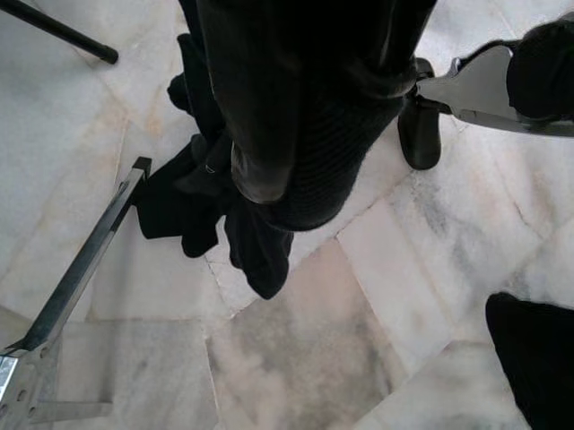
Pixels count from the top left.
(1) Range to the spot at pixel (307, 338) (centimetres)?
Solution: 62.9cm.
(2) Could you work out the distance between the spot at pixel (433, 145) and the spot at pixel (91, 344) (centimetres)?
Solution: 65.9cm.
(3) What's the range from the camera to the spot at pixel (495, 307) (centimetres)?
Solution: 64.8cm.
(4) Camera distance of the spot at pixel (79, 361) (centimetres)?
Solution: 58.2cm.
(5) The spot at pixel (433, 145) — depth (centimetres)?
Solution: 60.0cm.
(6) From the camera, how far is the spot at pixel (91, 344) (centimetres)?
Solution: 58.3cm.
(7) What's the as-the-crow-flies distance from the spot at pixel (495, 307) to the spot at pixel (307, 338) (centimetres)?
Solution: 35.2cm.
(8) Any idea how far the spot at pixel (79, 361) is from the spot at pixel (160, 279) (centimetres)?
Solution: 19.0cm.
